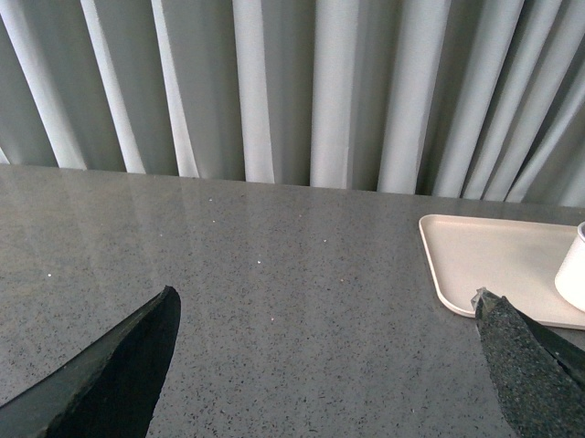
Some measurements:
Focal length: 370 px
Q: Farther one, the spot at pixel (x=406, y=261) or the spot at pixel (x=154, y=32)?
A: The spot at pixel (x=154, y=32)
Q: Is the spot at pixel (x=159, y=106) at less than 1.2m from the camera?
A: Yes
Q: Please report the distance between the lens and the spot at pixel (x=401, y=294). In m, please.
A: ~0.449m
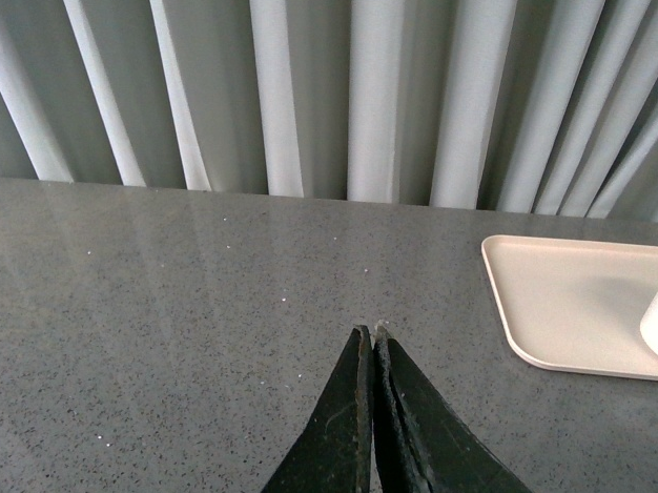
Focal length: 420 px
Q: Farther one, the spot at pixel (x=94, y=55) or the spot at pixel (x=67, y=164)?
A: The spot at pixel (x=67, y=164)
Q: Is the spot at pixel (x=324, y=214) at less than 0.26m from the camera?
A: No
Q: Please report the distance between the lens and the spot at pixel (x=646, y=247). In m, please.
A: ~0.542m
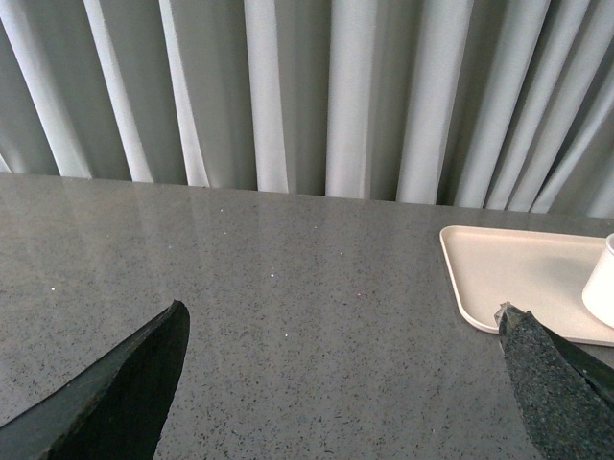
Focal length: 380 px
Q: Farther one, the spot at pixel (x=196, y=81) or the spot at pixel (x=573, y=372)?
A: The spot at pixel (x=196, y=81)
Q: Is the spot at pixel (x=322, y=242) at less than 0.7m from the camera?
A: Yes
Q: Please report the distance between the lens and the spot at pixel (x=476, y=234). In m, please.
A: ~0.599m
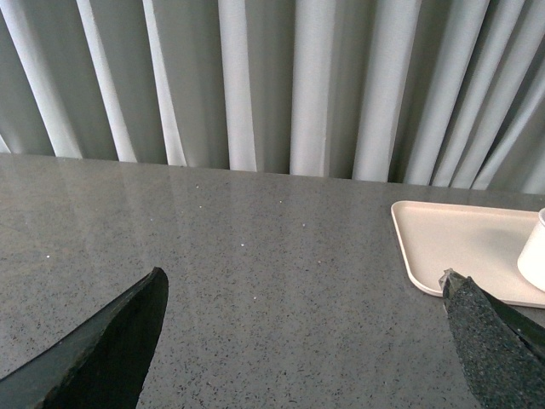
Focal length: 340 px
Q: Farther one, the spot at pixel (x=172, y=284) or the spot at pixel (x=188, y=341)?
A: The spot at pixel (x=172, y=284)
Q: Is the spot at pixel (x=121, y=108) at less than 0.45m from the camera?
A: No
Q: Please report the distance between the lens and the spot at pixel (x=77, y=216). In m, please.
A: ~0.563m
